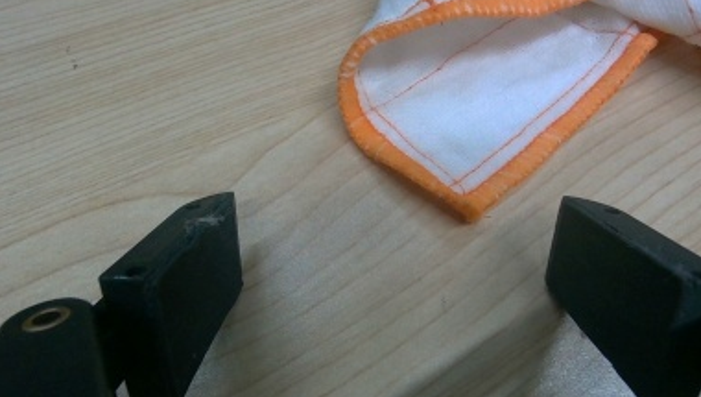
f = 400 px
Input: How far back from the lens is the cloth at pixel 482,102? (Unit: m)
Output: 0.126
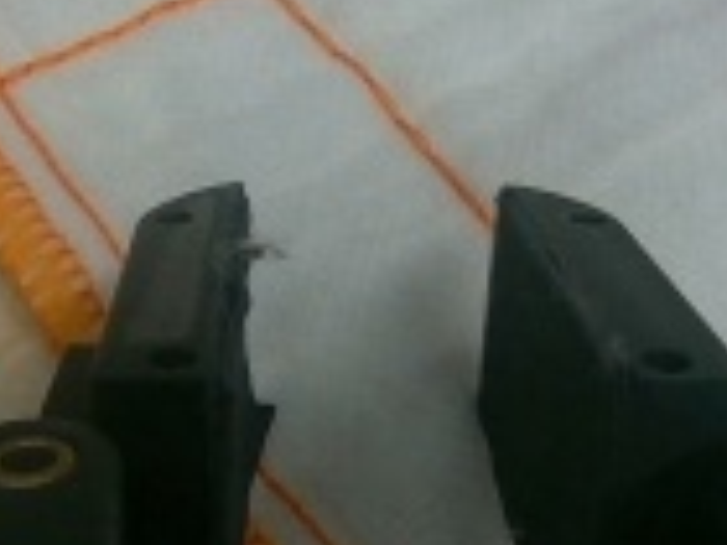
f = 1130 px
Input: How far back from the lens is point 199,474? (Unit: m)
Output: 0.073
